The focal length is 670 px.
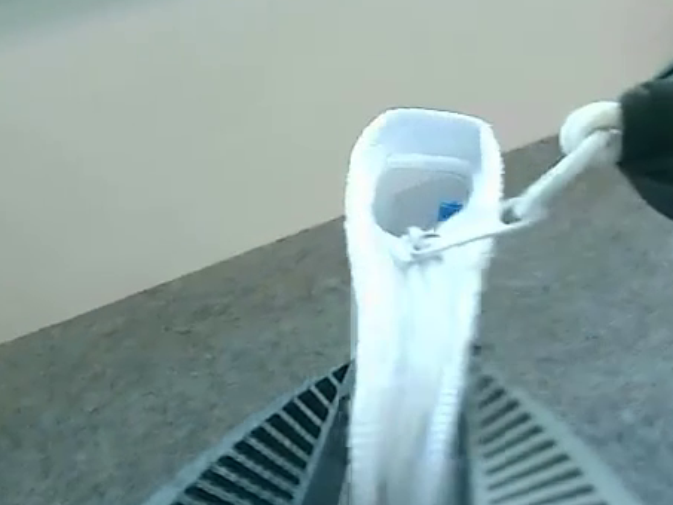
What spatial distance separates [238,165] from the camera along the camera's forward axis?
0.563 metres

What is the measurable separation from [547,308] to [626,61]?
337 millimetres

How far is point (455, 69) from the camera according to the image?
0.588 meters

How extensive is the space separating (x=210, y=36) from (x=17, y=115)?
0.147 meters

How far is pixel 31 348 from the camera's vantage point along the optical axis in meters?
0.544

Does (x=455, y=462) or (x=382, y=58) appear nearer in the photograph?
(x=455, y=462)

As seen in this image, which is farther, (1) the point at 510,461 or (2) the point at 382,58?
(2) the point at 382,58

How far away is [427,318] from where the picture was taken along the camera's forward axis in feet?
0.414

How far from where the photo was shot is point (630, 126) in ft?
0.421

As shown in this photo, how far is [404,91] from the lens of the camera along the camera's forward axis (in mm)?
582

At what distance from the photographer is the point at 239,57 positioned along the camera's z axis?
523 millimetres

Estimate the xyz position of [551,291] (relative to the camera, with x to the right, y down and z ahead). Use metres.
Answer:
(0.149, 0.027, 0.456)

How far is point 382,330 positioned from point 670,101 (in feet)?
0.229

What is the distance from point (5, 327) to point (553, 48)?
0.531 m

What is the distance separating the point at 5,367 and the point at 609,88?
594 millimetres

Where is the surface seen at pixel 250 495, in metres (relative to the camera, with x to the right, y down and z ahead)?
(-0.012, 0.034, 0.095)

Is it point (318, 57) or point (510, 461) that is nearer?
point (510, 461)

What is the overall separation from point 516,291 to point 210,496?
39.9 cm

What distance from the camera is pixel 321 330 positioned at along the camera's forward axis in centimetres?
47.9

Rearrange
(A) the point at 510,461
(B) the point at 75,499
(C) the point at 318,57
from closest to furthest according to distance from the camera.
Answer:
(A) the point at 510,461
(B) the point at 75,499
(C) the point at 318,57

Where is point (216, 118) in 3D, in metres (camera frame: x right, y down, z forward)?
(-0.094, -0.106, 0.539)

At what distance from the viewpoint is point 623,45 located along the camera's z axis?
0.638m

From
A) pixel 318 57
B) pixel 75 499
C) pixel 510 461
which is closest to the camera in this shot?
pixel 510 461
